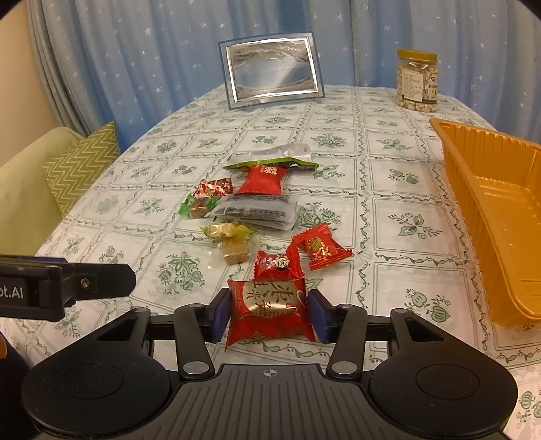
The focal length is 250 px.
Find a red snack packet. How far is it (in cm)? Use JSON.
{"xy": [265, 309], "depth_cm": 12.6}
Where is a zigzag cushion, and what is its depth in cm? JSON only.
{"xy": [70, 173], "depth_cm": 76.2}
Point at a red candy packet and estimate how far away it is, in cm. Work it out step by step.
Position in the image: (269, 266)
Edges: (254, 270), (299, 259)
Apparent size = √((299 − 254)² + (270 − 259)²) = 46 px
True size ≈ 3.4 cm
Distance from the camera = focal length × true size ÷ apparent size = 250 × 3.4 ÷ 46 = 18.5 cm
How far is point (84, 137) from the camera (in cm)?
104.1
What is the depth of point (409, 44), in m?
0.53
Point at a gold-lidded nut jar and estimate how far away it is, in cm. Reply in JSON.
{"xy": [418, 72], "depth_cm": 38.2}
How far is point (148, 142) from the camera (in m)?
0.49
